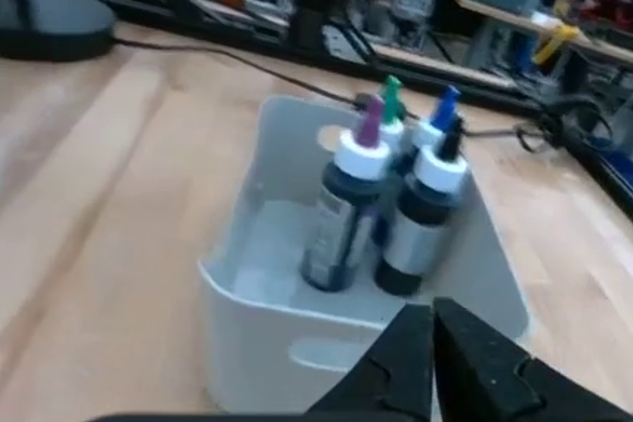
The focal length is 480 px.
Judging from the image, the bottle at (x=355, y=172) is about 12 cm long.
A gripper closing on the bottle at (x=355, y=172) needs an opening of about 3 cm.
